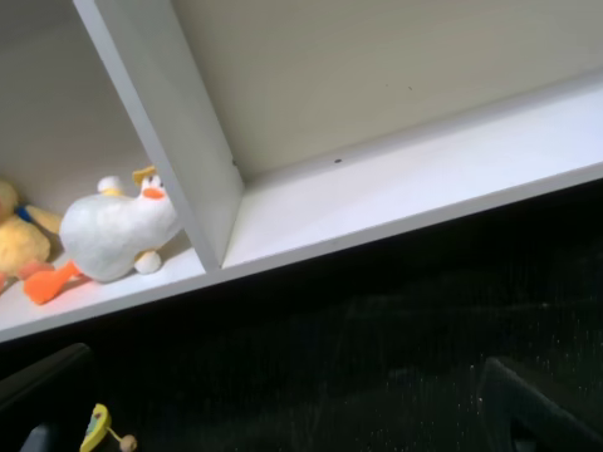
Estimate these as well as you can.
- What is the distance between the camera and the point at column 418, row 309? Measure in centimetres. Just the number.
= 31.6
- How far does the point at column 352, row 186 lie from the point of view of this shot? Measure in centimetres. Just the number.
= 36.2
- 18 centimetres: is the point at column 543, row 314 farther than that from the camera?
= yes
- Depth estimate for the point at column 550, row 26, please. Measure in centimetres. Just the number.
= 39.9
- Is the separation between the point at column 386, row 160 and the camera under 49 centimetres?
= yes
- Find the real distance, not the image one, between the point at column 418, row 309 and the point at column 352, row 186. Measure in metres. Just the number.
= 0.118
